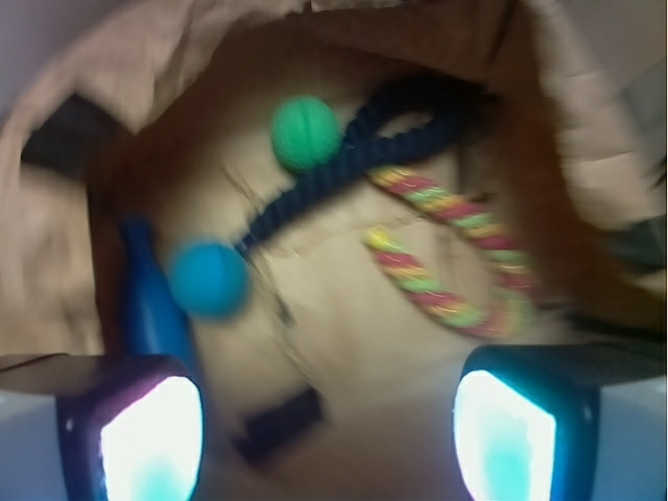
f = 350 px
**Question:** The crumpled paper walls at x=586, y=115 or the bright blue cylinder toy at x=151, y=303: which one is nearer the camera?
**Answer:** The crumpled paper walls

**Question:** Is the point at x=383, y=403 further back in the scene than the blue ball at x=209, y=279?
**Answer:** Yes

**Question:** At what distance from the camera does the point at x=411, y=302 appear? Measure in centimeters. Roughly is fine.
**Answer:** 19cm

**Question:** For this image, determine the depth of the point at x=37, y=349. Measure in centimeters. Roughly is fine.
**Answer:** 10cm

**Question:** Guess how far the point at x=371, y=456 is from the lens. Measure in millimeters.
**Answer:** 183mm

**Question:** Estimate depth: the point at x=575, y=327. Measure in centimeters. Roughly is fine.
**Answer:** 17cm

